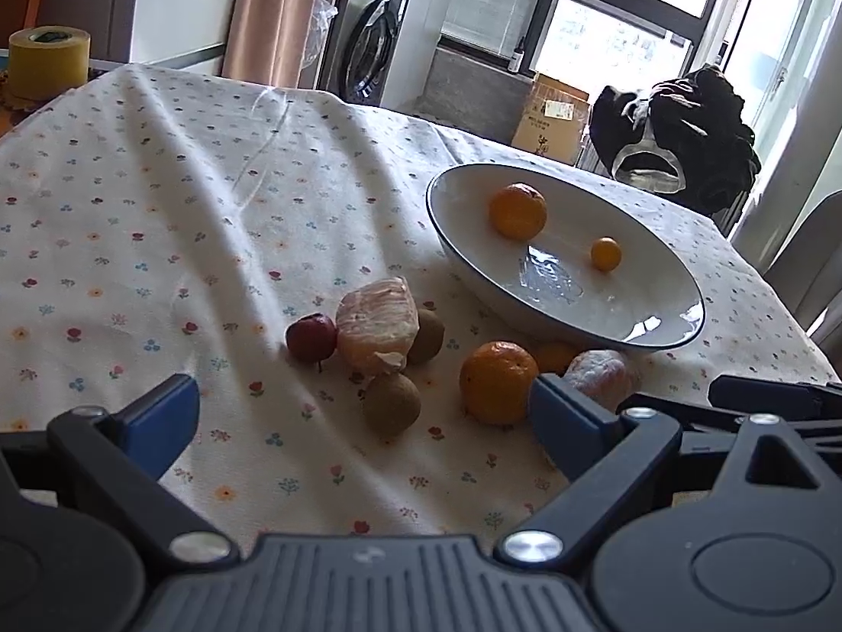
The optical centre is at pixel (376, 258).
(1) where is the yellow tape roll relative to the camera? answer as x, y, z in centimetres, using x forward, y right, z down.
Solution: 41.3, -27.3, -16.0
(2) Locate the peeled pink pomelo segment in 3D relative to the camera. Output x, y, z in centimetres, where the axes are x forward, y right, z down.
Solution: 25.8, 0.5, 3.2
